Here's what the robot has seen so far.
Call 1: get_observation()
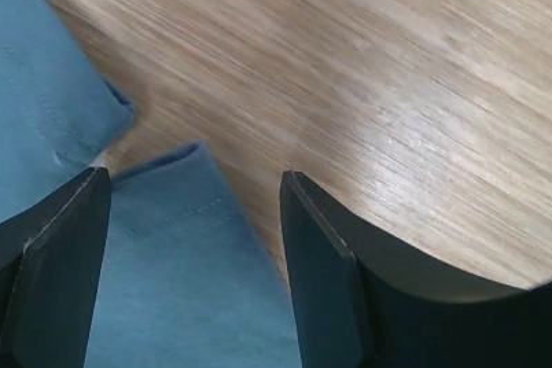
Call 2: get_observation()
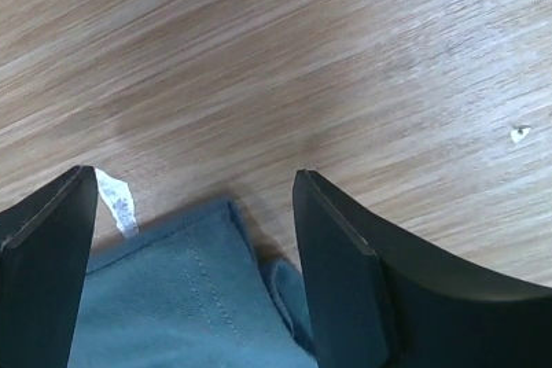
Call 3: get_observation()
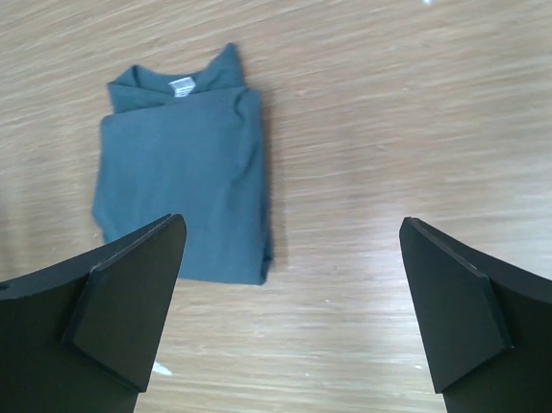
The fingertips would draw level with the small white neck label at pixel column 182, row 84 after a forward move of 28 cm.
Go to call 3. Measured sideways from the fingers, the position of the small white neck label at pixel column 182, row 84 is 13 cm to the left.
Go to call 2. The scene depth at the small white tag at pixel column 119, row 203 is 17 cm.
